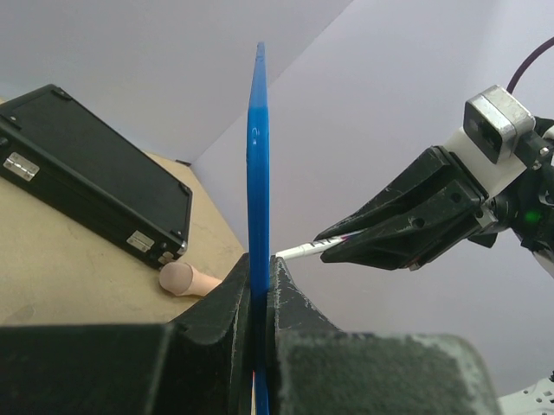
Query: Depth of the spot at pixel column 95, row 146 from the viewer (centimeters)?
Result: 50.9 centimeters
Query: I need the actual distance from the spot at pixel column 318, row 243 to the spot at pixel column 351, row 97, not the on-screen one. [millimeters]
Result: 656 millimeters
